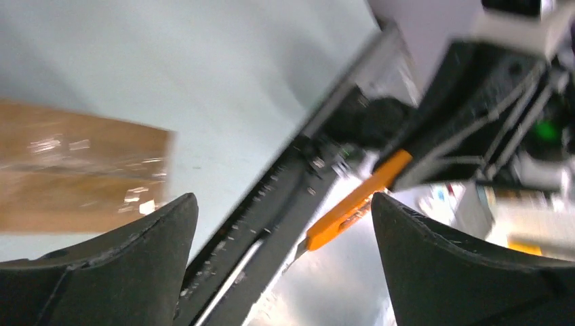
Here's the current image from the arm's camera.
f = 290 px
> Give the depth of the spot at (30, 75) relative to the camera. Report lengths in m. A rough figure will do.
0.29 m.
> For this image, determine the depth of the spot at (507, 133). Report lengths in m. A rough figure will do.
0.22 m.
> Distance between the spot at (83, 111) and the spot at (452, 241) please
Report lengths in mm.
370 mm.
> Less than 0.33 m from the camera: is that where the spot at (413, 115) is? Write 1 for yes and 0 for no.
1
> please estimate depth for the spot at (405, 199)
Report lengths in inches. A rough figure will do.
29 in.
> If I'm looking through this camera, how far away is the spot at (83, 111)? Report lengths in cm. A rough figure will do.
32 cm.
